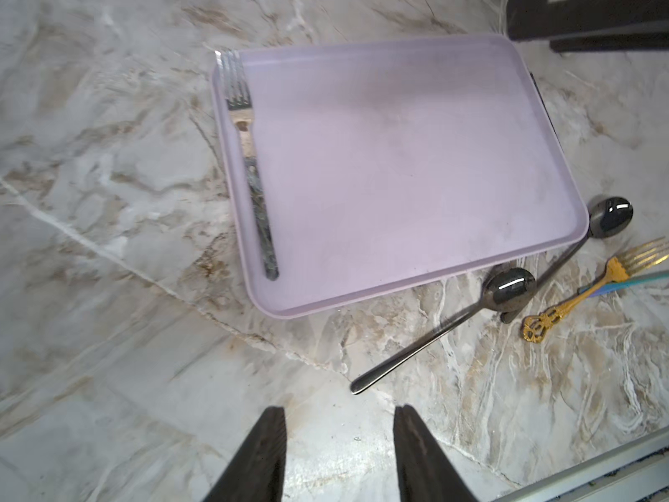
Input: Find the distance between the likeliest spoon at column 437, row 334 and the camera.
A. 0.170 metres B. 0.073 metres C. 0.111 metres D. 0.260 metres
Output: D
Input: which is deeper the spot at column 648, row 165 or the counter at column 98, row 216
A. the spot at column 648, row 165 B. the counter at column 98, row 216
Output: A
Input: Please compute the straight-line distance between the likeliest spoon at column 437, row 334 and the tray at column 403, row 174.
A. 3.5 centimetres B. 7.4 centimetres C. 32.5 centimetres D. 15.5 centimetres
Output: D
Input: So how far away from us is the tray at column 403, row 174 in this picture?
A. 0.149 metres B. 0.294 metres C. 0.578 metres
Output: B
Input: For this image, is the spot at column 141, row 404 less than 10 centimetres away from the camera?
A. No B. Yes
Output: A
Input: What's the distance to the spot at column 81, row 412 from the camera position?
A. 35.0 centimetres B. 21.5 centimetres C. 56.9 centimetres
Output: B
